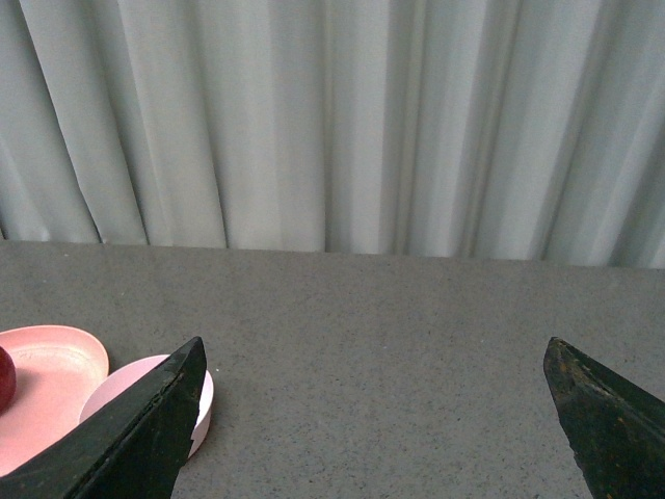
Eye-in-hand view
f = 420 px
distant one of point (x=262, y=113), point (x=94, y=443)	point (x=262, y=113)
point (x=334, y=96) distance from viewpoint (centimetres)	61.4
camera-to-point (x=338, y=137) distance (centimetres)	64.3
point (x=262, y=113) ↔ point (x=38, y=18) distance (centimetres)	30.4
